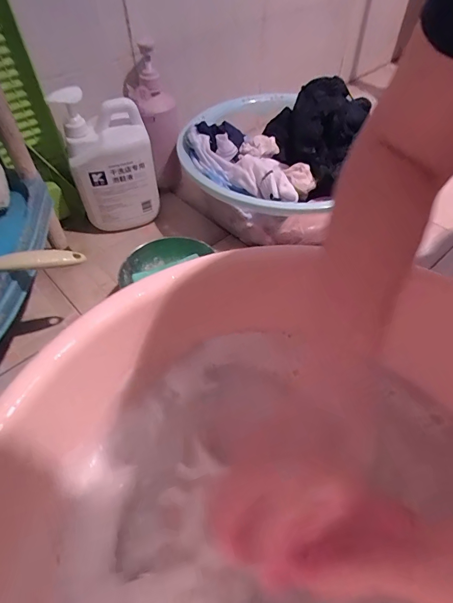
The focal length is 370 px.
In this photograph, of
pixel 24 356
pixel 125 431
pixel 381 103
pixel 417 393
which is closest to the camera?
pixel 381 103

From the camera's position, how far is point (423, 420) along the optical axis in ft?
1.326

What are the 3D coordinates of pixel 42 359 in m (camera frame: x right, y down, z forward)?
(-0.161, 0.051, 0.326)

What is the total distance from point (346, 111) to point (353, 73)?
625 millimetres

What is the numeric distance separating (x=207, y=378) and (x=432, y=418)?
0.820ft

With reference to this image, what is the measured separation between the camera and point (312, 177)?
2.023ft

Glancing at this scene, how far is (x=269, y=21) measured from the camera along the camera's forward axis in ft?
2.690

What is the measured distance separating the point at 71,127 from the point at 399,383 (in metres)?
0.603

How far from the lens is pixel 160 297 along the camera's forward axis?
389mm

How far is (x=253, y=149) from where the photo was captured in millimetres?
661

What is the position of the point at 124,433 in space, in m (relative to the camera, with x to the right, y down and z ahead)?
(-0.109, 0.140, 0.396)

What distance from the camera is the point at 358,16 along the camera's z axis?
96.7 cm

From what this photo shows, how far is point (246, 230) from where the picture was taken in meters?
0.660

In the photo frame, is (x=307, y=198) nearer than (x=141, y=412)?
No

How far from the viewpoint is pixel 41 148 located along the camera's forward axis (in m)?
0.626

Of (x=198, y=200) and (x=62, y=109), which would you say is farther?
(x=198, y=200)

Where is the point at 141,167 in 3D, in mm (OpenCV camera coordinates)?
(-143, -226, 627)

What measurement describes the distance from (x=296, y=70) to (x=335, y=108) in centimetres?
43.9

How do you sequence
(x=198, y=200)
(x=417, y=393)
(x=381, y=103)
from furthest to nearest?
1. (x=198, y=200)
2. (x=417, y=393)
3. (x=381, y=103)

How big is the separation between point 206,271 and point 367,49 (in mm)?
1056

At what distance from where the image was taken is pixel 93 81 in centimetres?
87.8

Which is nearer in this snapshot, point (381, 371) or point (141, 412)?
point (141, 412)

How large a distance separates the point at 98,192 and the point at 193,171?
172 millimetres
